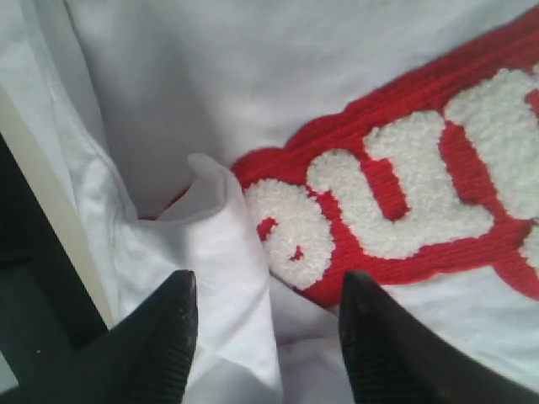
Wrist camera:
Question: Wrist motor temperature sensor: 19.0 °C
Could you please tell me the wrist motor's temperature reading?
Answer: The wrist motor temperature reads 19.0 °C.

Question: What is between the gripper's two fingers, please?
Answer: A raised fold of white fabric.

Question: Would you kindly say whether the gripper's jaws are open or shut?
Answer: They are open.

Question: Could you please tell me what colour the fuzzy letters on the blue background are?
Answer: White, but the background is red.

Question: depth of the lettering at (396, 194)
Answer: 5.8 in.

